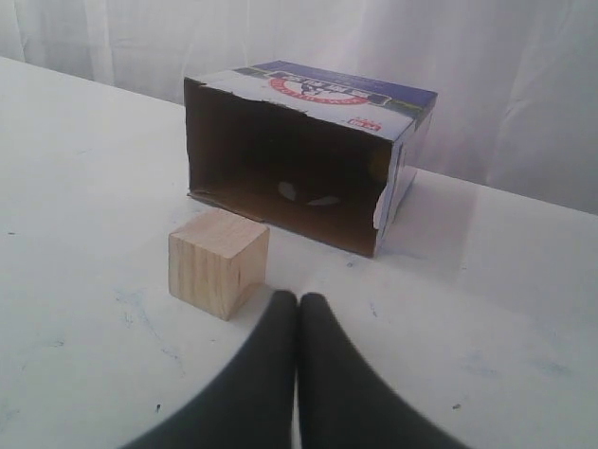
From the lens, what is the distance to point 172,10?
82.0 centimetres

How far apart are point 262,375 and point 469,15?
65.4 centimetres

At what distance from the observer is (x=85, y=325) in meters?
0.362

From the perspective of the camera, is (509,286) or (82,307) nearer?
(82,307)

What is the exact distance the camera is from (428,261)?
19.22 inches

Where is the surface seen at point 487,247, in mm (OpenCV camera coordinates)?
(210, 26, 525)

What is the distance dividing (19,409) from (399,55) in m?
0.612

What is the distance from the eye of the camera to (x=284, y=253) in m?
0.474

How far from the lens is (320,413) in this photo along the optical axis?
69mm

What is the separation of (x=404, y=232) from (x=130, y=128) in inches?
18.08

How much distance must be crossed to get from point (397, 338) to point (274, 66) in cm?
38.4

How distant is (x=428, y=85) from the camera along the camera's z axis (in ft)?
2.216

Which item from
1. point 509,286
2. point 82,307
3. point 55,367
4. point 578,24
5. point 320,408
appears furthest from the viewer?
point 578,24

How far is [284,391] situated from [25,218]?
1.602 ft

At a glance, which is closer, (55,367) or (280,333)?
(280,333)

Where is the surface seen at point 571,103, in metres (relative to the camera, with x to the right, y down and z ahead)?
(0.357, -0.159, 0.612)

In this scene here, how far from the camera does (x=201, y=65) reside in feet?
2.758

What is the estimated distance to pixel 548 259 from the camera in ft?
1.699

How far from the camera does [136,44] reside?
890 millimetres

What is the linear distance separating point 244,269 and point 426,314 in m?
0.166

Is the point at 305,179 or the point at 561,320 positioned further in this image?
the point at 305,179

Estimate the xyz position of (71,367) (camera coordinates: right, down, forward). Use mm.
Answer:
(-156, 97, 327)

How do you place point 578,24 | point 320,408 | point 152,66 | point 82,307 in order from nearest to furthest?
point 320,408 < point 82,307 < point 578,24 < point 152,66
